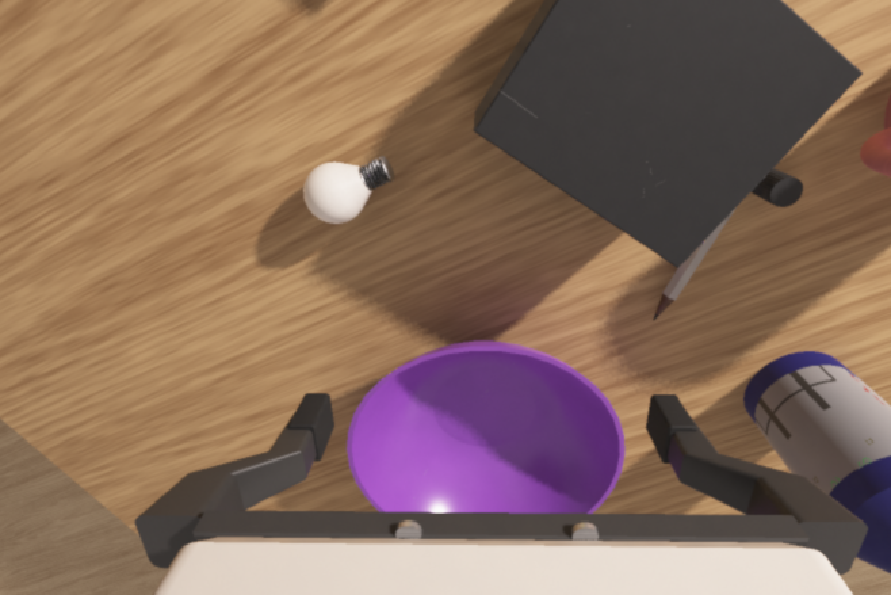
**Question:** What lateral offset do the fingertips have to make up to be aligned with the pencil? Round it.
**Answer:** 12 centimetres to the right.

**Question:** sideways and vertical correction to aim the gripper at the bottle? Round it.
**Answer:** 19 centimetres to the right, then 8 centimetres down.

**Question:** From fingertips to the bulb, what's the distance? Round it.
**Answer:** 14 centimetres.

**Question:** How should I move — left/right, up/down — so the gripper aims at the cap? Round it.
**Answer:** 15 centimetres to the right, then 4 centimetres up.

